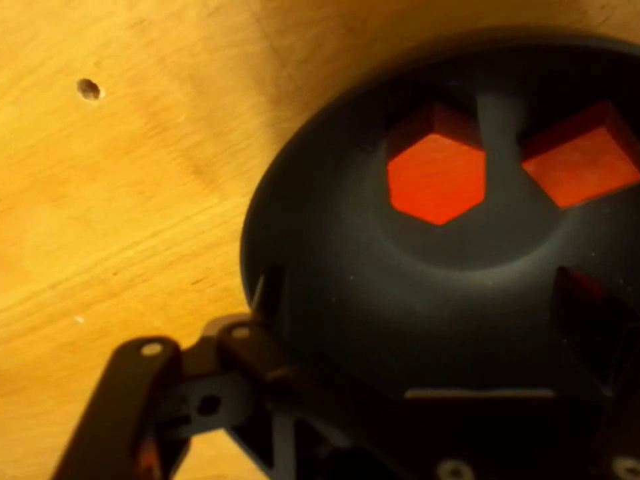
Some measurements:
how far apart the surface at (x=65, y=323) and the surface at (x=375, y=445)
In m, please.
0.298 m
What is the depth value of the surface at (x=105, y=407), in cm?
9.0 cm
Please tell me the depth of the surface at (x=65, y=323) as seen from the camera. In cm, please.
31.6 cm
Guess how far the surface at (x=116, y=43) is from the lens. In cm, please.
19.5 cm
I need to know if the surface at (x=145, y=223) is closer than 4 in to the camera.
No
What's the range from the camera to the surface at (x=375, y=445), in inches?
2.8 in
